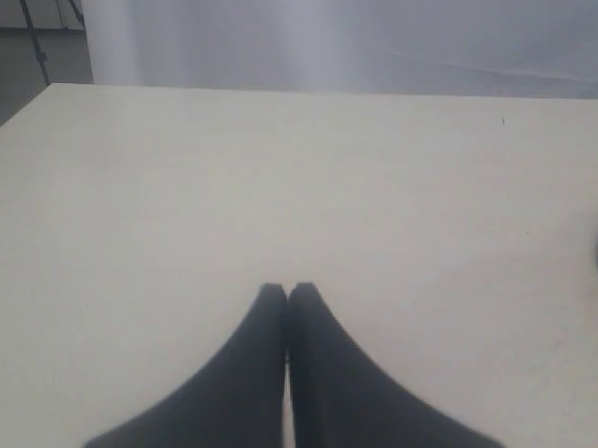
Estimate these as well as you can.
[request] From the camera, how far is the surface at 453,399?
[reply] Maybe 0.306 m.
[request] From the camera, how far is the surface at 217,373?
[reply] Maybe 0.080 m.
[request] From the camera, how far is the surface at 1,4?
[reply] Maybe 2.962 m.
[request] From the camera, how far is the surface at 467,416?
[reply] Maybe 0.298 m.
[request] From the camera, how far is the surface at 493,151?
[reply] Maybe 0.539 m.
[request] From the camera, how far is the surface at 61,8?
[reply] Maybe 2.814 m.
